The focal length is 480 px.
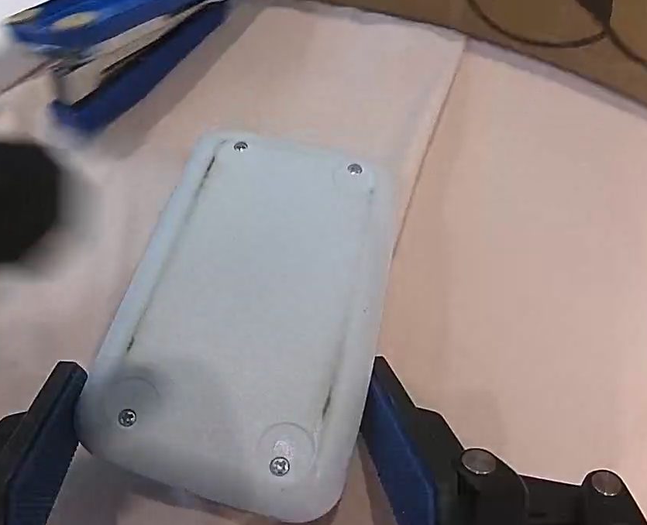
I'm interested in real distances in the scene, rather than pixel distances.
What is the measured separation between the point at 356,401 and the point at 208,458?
36 mm

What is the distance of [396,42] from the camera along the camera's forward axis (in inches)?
7.93

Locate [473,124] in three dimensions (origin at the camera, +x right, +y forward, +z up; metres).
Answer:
(0.061, 0.176, 0.052)

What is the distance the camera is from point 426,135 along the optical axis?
0.567 ft

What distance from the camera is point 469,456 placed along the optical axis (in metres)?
0.080

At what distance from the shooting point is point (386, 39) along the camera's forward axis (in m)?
0.203

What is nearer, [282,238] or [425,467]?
[425,467]

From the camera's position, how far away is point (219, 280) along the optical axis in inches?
4.67

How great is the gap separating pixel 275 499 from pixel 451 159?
127 mm

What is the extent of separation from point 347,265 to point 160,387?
0.056m

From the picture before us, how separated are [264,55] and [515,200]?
12.5 centimetres

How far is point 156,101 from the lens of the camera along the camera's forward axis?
187 mm

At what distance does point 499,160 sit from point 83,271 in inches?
6.03

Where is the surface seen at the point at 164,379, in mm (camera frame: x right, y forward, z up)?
(-36, 104, -28)

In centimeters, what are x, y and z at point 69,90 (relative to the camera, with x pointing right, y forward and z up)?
(-9.4, 15.3, 6.6)

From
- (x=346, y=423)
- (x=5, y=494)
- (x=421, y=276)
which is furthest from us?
(x=421, y=276)

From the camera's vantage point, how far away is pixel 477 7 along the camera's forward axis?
174 mm

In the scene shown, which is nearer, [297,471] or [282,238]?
[297,471]

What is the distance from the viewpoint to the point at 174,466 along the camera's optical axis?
0.095m

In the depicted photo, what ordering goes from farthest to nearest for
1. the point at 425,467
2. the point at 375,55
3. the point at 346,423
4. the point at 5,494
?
the point at 375,55 > the point at 346,423 > the point at 425,467 > the point at 5,494

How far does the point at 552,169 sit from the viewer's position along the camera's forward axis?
16.4cm

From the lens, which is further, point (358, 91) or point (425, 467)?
point (358, 91)

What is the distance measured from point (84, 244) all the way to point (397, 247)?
106mm
